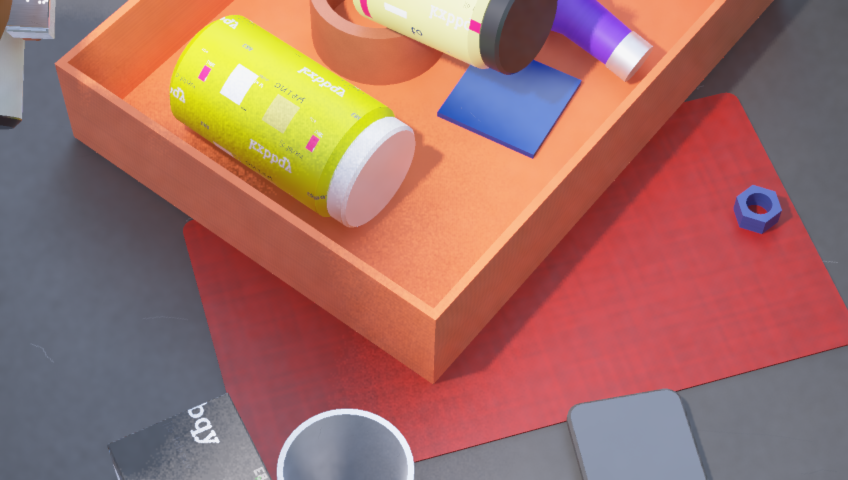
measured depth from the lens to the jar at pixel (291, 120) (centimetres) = 102.1
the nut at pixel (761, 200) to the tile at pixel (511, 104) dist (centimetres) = 17.6
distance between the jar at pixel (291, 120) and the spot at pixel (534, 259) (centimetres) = 17.3
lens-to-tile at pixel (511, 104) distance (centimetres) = 111.8
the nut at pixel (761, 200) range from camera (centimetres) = 107.9
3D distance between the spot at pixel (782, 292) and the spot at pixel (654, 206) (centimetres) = 9.9
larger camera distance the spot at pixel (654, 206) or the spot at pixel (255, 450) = spot at pixel (654, 206)
